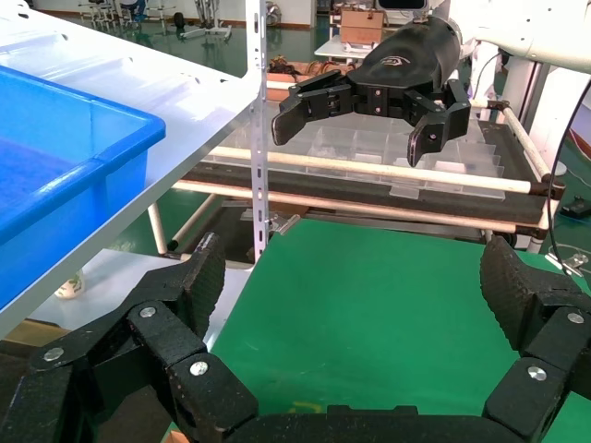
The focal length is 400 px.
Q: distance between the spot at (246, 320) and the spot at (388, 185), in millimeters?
572

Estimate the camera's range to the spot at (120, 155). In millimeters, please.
337

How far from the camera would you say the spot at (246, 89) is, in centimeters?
70.8

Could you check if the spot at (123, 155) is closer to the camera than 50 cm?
Yes.

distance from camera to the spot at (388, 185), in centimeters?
104.7

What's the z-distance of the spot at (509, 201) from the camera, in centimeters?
94.4

